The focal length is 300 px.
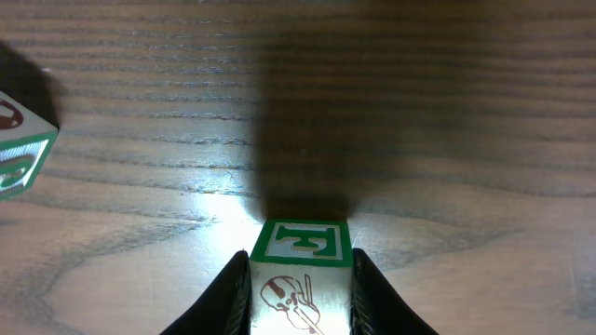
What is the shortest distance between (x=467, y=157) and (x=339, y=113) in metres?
0.05

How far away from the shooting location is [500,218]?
109 mm

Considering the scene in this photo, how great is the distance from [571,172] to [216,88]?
0.406 ft

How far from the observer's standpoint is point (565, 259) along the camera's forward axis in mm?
113

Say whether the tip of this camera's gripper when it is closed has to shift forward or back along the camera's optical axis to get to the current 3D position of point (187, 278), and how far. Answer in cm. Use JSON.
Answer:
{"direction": "forward", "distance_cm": 2.8}

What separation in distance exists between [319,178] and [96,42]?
0.281ft

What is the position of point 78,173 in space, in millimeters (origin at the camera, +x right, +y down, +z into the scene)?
(-80, 3, 110)

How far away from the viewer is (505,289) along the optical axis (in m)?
0.12

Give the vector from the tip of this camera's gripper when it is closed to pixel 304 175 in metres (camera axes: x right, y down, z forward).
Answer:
(0.003, -0.032, 0.012)

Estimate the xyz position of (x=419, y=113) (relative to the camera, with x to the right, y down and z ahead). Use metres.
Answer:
(0.041, -0.017, 0.099)

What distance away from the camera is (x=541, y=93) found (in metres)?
0.10

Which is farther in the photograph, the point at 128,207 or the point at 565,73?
the point at 128,207

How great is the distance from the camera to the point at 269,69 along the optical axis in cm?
9.7

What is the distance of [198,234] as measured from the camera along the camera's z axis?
0.12 m

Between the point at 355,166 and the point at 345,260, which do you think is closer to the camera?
the point at 345,260

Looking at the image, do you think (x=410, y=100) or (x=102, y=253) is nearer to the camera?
(x=410, y=100)

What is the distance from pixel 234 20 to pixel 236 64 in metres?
0.01

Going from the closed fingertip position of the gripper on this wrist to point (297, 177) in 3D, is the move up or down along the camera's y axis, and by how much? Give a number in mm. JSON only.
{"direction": "up", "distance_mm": 31}

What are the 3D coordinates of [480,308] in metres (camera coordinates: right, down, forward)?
(0.075, 0.058, 0.121)

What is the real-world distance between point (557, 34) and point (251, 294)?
0.388ft

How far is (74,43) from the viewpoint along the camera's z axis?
0.317ft

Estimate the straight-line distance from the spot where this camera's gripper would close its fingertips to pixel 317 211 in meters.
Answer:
0.03

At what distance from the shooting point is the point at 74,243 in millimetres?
120

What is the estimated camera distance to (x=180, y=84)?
0.10 meters
